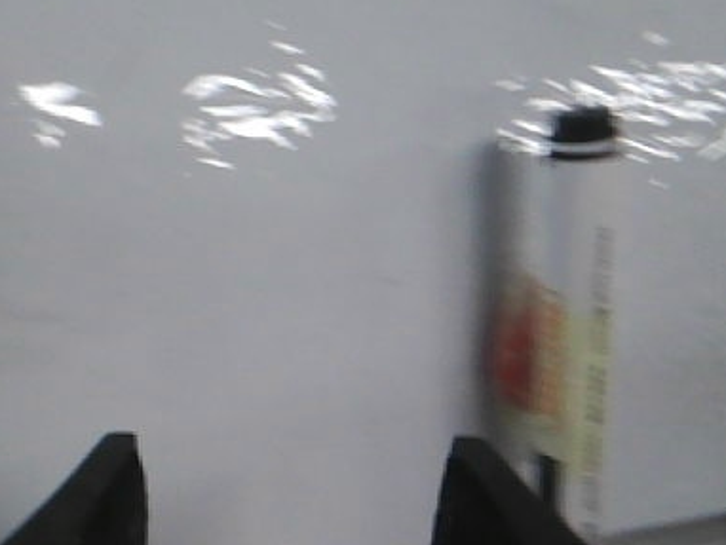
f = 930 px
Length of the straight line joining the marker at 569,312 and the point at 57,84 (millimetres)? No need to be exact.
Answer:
135 mm.
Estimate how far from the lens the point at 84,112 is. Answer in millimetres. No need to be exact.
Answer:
199 mm.
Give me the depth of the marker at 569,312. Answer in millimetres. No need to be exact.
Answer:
241 mm.
